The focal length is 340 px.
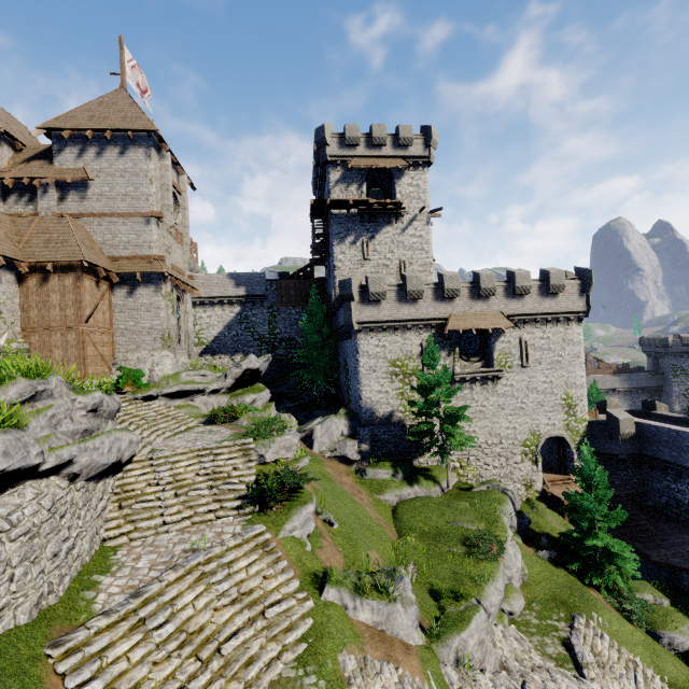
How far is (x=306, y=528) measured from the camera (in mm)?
12648

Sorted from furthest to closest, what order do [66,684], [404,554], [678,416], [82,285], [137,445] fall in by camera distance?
[678,416]
[82,285]
[404,554]
[137,445]
[66,684]

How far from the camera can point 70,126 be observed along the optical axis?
70.5 ft

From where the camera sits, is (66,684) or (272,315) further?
(272,315)

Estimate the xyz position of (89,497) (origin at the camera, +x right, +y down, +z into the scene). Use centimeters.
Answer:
(-768, 463, 1039)

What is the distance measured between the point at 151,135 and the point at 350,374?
72.6ft

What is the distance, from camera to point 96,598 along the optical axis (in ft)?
27.7

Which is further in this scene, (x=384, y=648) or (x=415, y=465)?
(x=415, y=465)

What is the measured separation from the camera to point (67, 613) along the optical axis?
310 inches

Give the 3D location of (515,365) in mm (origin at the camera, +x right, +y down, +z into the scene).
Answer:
(14116, 1737, 28500)

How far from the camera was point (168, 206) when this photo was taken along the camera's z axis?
23469 millimetres

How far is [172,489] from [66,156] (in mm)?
22457

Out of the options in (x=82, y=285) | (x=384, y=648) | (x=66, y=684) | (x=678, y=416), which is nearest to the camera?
(x=66, y=684)

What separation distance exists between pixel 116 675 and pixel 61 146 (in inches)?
1088

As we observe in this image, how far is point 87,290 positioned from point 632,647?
32952mm

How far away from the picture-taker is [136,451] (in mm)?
13141

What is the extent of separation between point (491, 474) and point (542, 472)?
185 inches

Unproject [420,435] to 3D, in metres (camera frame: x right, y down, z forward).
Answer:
(5.43, 6.51, 24.64)

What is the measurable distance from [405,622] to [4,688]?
31.5 feet

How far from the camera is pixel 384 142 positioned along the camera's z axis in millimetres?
32312

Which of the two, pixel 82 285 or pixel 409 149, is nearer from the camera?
pixel 82 285

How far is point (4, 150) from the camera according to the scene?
70.8 ft

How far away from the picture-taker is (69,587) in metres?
8.55
